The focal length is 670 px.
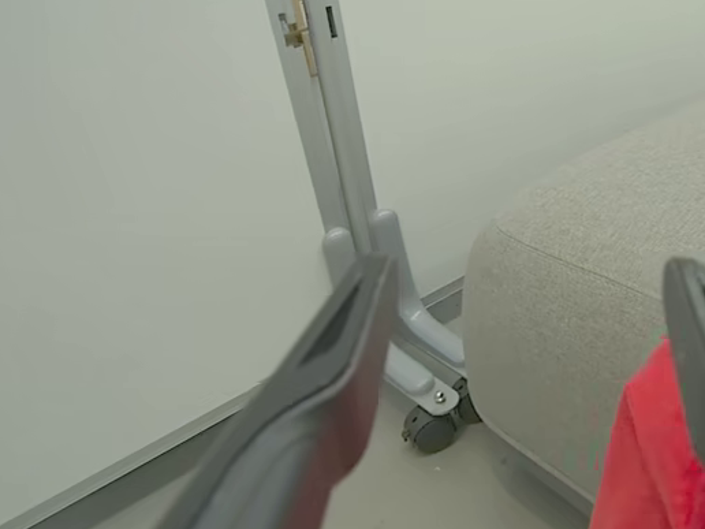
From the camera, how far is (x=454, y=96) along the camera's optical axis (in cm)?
88.6

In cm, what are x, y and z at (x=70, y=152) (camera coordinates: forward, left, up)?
(68.8, 25.5, 10.5)

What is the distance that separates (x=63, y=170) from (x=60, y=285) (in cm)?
11.3

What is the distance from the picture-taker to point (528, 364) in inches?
22.41

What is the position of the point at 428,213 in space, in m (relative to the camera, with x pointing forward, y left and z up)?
(0.930, -0.106, 0.071)

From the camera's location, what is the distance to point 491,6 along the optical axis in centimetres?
86.7

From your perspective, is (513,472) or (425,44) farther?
(425,44)

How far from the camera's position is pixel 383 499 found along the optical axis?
770 millimetres

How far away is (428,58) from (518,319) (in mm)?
420

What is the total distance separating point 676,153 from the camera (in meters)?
0.582

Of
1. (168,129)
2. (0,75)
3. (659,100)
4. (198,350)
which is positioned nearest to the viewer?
(0,75)

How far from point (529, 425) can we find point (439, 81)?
0.471 meters

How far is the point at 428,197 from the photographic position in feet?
3.018

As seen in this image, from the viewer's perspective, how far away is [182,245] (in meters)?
0.773

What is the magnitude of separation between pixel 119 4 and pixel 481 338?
1.492ft

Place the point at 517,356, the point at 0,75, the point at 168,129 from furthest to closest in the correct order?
the point at 168,129
the point at 0,75
the point at 517,356

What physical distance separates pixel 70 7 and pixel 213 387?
1.423 ft

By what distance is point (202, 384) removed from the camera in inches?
33.20

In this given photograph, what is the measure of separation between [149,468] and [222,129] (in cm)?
43.8

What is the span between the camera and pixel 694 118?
0.661 metres

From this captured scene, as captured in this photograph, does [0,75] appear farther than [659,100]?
No

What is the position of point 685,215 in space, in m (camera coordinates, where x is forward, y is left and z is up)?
(0.496, -0.265, 0.039)

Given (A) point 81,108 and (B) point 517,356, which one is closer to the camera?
(B) point 517,356
